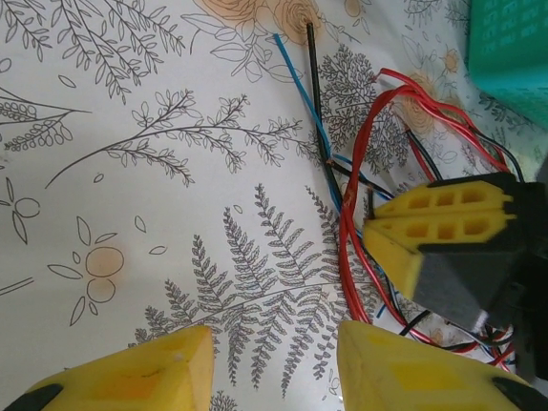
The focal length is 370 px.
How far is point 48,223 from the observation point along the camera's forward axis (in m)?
0.121

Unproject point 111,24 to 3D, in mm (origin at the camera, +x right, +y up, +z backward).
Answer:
(-59, 65, -132)

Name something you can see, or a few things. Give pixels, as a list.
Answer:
- cables (344, 251)

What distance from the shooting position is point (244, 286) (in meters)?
0.165

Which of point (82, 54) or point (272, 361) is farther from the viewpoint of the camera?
point (272, 361)

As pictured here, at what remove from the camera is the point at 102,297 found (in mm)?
130

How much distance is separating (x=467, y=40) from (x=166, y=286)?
0.922ft

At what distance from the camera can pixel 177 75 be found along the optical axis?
0.482 feet

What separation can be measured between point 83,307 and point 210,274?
4.9cm

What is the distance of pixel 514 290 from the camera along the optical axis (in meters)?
0.155

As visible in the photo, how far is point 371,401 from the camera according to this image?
67 mm

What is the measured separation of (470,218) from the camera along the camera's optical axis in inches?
6.26

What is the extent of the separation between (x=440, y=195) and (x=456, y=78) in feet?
0.457

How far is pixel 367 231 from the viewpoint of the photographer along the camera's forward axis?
19.1 centimetres

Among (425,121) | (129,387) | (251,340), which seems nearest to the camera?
(129,387)

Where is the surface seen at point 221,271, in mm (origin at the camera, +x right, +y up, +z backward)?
(-22, -28, -159)

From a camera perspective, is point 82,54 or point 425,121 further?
point 425,121

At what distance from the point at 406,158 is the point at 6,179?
20.8 centimetres
